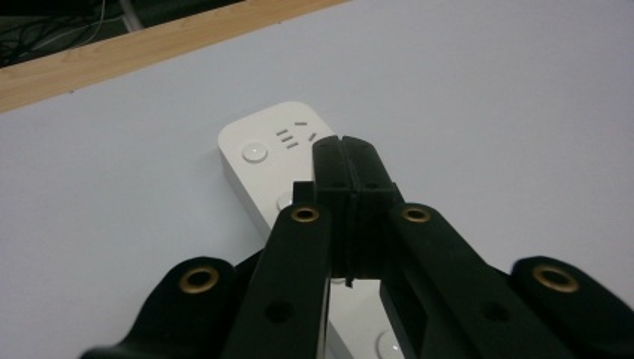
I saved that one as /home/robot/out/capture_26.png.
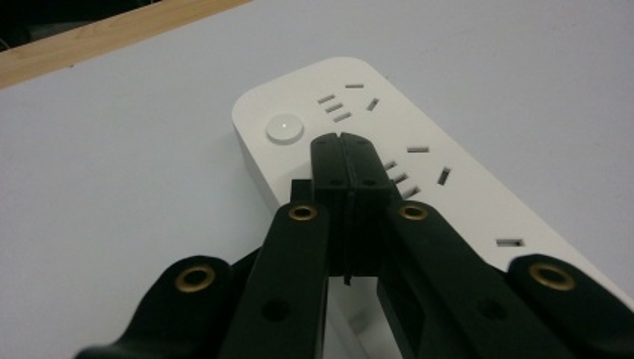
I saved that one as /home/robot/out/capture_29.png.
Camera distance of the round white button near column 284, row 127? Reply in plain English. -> The distance from the camera to the round white button near column 284, row 127 is 12.7 cm.
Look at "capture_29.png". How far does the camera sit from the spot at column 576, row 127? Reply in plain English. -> Along the camera's viewing axis, the spot at column 576, row 127 is 16.2 cm out.
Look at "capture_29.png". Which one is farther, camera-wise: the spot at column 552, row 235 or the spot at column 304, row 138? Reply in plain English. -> Of the spot at column 552, row 235 and the spot at column 304, row 138, the more remote from the camera is the spot at column 304, row 138.
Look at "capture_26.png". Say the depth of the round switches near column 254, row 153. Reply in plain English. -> The camera sees the round switches near column 254, row 153 at a depth of 19.5 cm.
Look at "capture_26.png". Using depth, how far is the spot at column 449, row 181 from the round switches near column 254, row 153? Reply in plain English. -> The distance separating the spot at column 449, row 181 and the round switches near column 254, row 153 is roughly 13.7 cm.
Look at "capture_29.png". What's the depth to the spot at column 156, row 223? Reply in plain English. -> The depth of the spot at column 156, row 223 is 14.6 cm.
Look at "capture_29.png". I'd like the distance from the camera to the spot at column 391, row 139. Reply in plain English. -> The spot at column 391, row 139 is at a depth of 12.4 cm.
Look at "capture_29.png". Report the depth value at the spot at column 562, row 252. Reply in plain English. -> The range from the camera to the spot at column 562, row 252 is 9.1 cm.
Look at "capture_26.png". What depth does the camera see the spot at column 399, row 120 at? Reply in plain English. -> Looking through the camera, the spot at column 399, row 120 is about 26.6 cm away.
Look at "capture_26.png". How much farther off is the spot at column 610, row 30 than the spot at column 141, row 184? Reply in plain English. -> Measured from the camera, the spot at column 610, row 30 sits behind the spot at column 141, row 184 by 14.0 cm.
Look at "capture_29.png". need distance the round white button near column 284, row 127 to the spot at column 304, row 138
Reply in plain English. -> A straight line from the round white button near column 284, row 127 to the spot at column 304, row 138 would be 0.9 cm long.
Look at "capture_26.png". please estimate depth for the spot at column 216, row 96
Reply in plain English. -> Looking through the camera, the spot at column 216, row 96 is about 27.4 cm away.
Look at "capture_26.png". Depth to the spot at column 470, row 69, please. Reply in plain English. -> The spot at column 470, row 69 appears at a camera distance of 31.0 cm.
